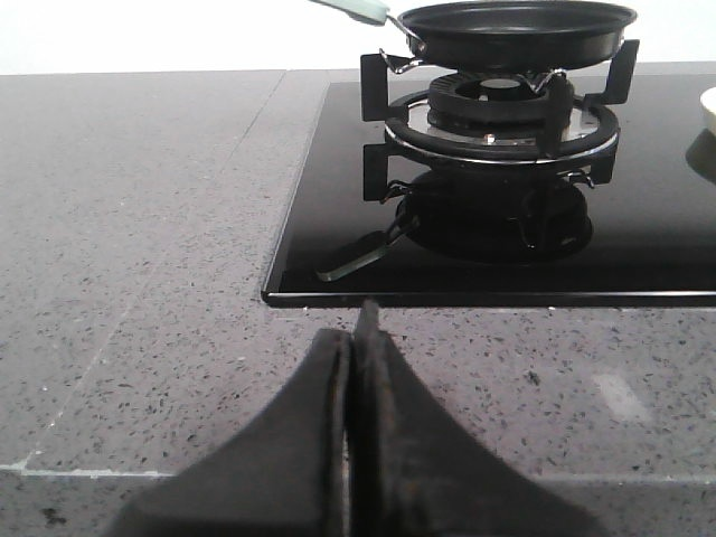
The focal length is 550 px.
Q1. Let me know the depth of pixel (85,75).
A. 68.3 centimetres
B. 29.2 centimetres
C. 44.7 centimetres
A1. A. 68.3 centimetres

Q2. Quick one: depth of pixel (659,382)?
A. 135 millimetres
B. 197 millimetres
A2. B. 197 millimetres

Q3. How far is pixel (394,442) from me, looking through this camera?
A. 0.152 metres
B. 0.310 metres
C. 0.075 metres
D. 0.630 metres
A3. C. 0.075 metres

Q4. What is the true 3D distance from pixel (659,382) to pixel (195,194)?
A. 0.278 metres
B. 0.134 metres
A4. A. 0.278 metres

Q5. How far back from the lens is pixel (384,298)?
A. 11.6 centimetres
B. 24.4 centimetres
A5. B. 24.4 centimetres

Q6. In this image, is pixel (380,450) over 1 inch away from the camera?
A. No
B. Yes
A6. B. Yes

